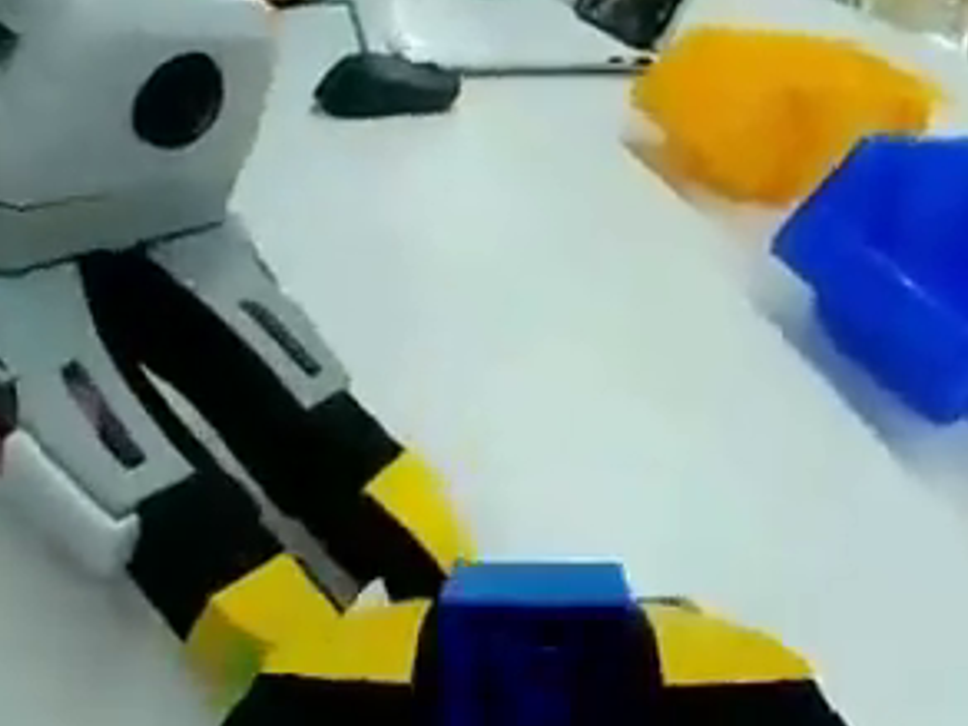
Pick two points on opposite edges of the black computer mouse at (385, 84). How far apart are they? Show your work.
True size ≈ 9.5 cm
Opposite edges: (319, 84), (459, 84)
Size in pixels = 459 − 319 = 140 px
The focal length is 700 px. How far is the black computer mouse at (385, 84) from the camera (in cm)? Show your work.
Distance = focal length × true size / size in pixels = 700 × 9.5 / 140 = 47.5 cm
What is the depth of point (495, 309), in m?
0.280
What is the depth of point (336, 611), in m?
0.118
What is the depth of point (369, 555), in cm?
15.1
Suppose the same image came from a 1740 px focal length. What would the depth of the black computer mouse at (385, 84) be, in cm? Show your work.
Distance = focal length × true size / size in pixels = 1740 × 9.5 / 140 = 118.1 cm
